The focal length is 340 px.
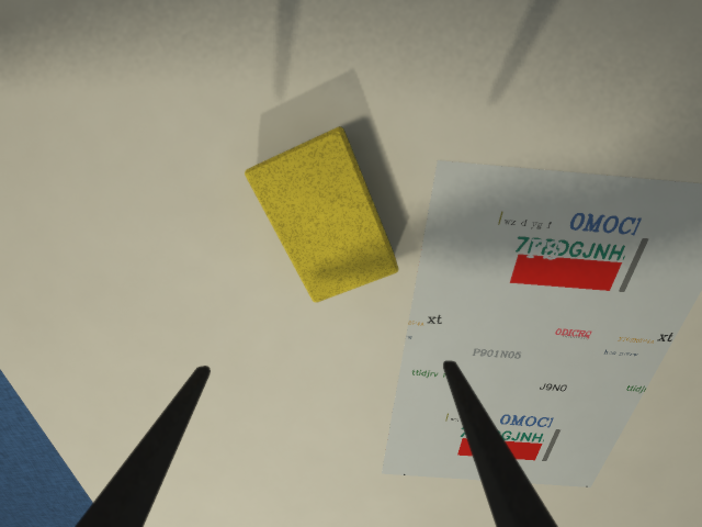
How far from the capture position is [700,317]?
256 mm

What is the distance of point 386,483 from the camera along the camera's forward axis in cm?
33.6

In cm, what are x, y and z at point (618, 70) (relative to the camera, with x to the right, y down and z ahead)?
(15.3, -11.0, 19.2)

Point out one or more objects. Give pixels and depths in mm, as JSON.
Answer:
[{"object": "sponge", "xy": [324, 215], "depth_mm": 199}]

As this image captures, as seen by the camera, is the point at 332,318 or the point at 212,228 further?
the point at 332,318

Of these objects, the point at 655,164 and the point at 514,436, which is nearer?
the point at 655,164

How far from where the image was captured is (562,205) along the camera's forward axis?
0.731 feet

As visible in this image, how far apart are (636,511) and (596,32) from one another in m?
0.449

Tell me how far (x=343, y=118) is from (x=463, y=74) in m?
0.073

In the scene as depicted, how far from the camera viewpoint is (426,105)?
200 millimetres

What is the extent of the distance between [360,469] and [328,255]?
9.40 inches

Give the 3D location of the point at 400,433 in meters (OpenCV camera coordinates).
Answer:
(0.046, 0.155, 0.307)

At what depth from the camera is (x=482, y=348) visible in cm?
26.9

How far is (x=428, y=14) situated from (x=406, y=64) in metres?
0.025

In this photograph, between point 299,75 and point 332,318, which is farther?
point 332,318

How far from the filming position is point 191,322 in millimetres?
262

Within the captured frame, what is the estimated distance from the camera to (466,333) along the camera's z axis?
0.864 ft

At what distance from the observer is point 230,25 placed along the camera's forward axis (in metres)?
0.185
